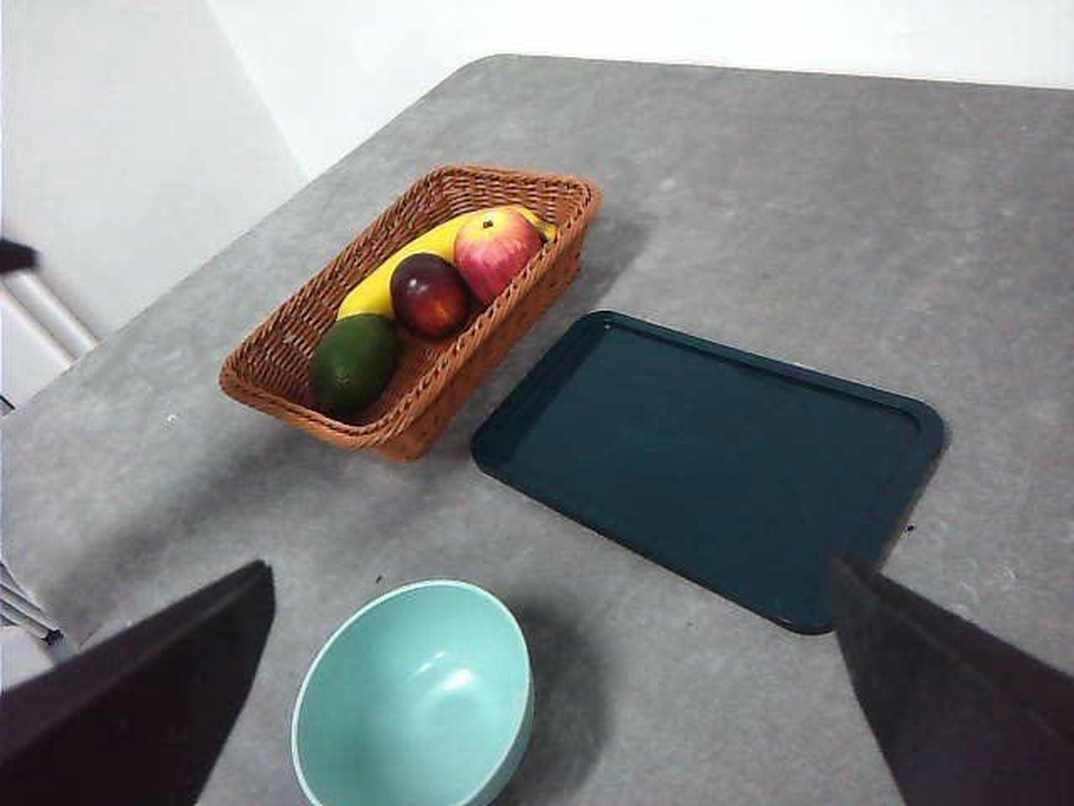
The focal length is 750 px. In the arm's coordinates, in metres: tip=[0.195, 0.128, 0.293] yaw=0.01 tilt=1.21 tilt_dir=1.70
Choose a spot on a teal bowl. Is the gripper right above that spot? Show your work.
Teal bowl: at (413, 699)
Where the gripper would land: below the picture
Gap right in the picture ≈ -0.156 m
Gap up in the picture ≈ 0.119 m
Picture right, in the arm's axes = (cos(yaw), sin(yaw)) = (cos(0.01), sin(0.01)) = (1.000, 0.010)
Picture up, in the arm's axes = (-sin(yaw), cos(yaw)) = (-0.010, 1.000)
Move = gap right × picture right + gap up × picture up = -0.156 × (1.000, 0.010) + 0.119 × (-0.010, 1.000) = (-0.157, 0.117) m
New position = tip + move = (0.195, 0.128) + (-0.157, 0.117) = (0.038, 0.245) m
Distance to move = √((-0.157)² + 0.117²) = 0.196 m
Lined up (within 0.02 m)? 0.196 ≥ 0.02, so no
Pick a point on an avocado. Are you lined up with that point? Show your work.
Avocado: at (356, 365)
Where the gripper would land: below the picture
Gap right in the picture ≈ -0.205 m
Gap up in the picture ≈ 0.343 m
Picture right, in the arm's axes = (cos(yaw), sin(yaw)) = (cos(0.01), sin(0.01)) = (1.000, 0.010)
Picture up, in the arm's axes = (-sin(yaw), cos(yaw)) = (-0.010, 1.000)
Move = gap right × picture right + gap up × picture up = -0.205 × (1.000, 0.010) + 0.343 × (-0.010, 1.000) = (-0.208, 0.341) m
New position = tip + move = (0.195, 0.128) + (-0.208, 0.341) = (-0.013, 0.469) m
Distance to move = √((-0.208)² + 0.341²) = 0.399 m
Lined up (within 0.02 m)? 0.399 ≥ 0.02, so no
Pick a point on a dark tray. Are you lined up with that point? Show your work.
Dark tray: at (714, 462)
Where the gripper would land: below the picture
Gap right in the picture ≈ 0.025 m
Gap up in the picture ≈ 0.242 m
Picture right, in the arm's axes = (cos(yaw), sin(yaw)) = (cos(0.01), sin(0.01)) = (1.000, 0.010)
Picture up, in the arm's axes = (-sin(yaw), cos(yaw)) = (-0.010, 1.000)
Move = gap right × picture right + gap up × picture up = 0.025 × (1.000, 0.010) + 0.242 × (-0.010, 1.000) = (0.023, 0.242) m
New position = tip + move = (0.195, 0.128) + (0.023, 0.242) = (0.218, 0.370) m
Distance to move = √(0.023² + 0.242²) = 0.243 m
Lined up (within 0.02 m)? 0.243 ≥ 0.02, so no
